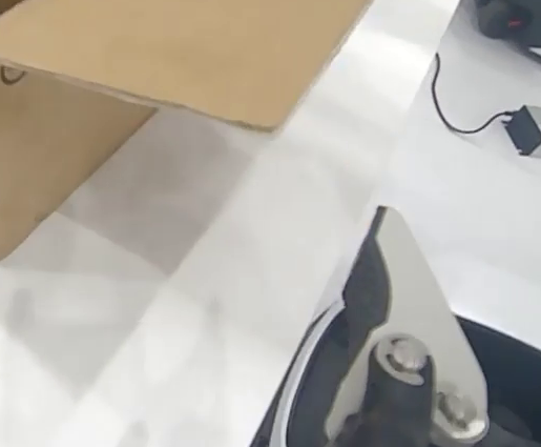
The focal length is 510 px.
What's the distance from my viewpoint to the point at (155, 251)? roughly 12.5 in
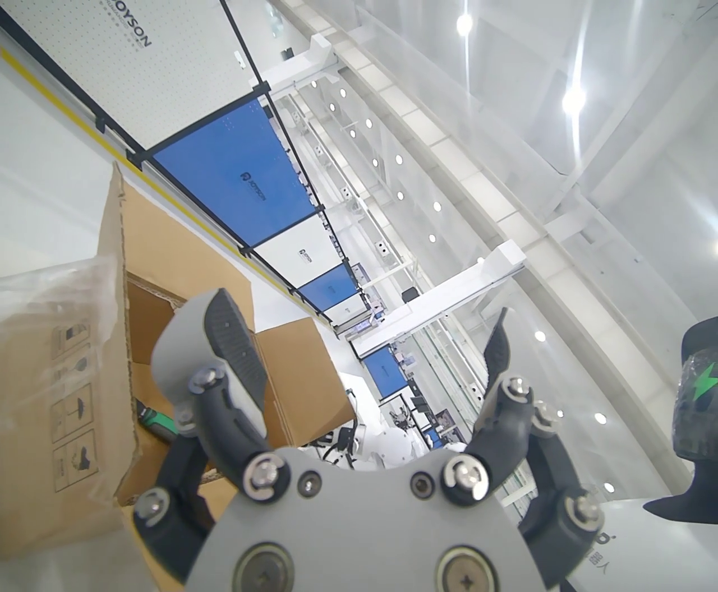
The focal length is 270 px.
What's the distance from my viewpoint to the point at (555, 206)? roughly 183.6 in
